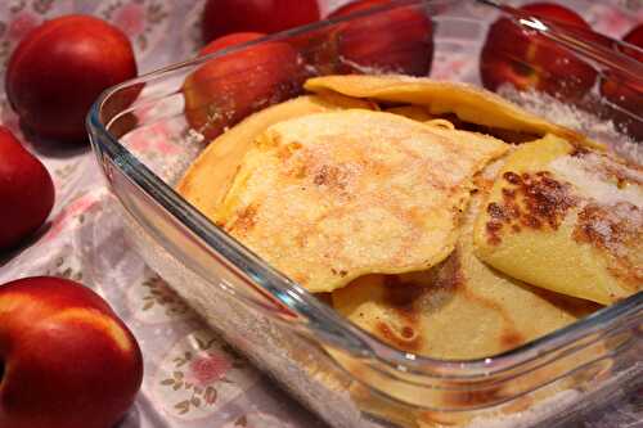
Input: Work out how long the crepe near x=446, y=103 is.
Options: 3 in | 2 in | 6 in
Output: 6 in
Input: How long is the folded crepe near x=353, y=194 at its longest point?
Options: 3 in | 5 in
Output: 5 in
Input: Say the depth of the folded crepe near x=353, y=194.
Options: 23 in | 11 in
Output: 23 in
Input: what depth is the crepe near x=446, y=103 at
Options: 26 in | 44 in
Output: 26 in
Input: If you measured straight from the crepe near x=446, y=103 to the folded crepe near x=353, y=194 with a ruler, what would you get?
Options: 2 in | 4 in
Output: 4 in
